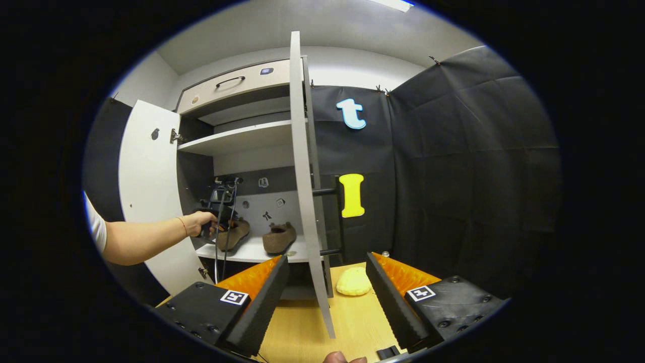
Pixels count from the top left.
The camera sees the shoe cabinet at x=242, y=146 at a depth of 0.616m.
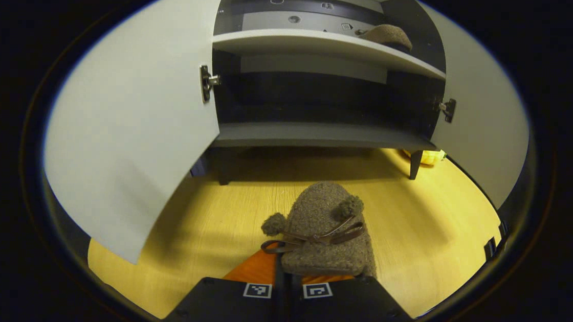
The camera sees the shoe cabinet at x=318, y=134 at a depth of 0.269m.
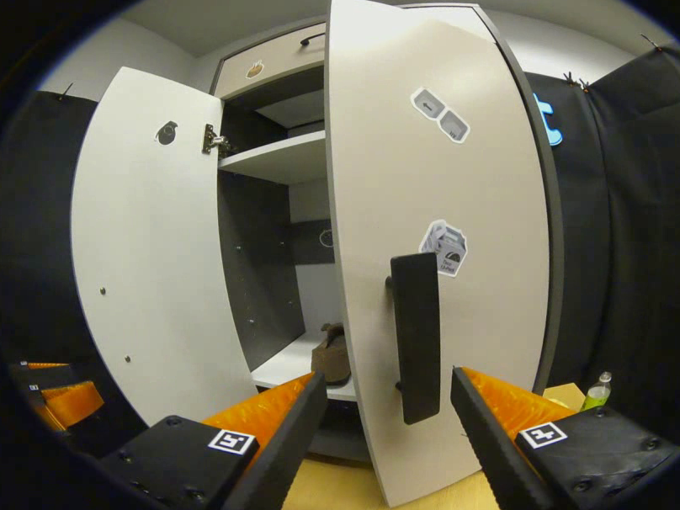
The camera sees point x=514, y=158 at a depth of 0.238m.
